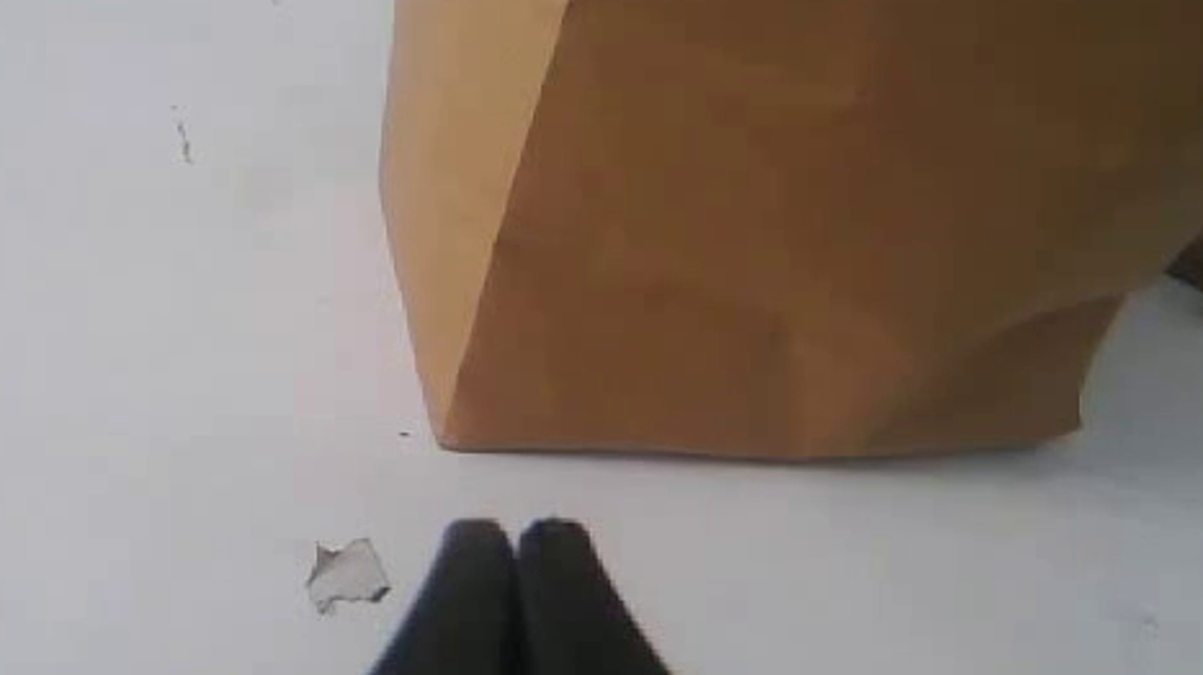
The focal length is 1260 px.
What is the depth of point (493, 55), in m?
0.336
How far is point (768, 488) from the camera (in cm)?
39.1
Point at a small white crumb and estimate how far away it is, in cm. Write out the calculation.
Position in the image: (349, 573)
Opposite edges: (307, 583), (382, 566)
Span in pixels = √((382 - 307)² + (583 - 566)²) = 77 px
Physical span ≈ 2.0 cm
Depth = focal length × physical span / span in pixels = 1260 × 2.0 / 77 = 32.7 cm
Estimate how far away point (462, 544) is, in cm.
10.9
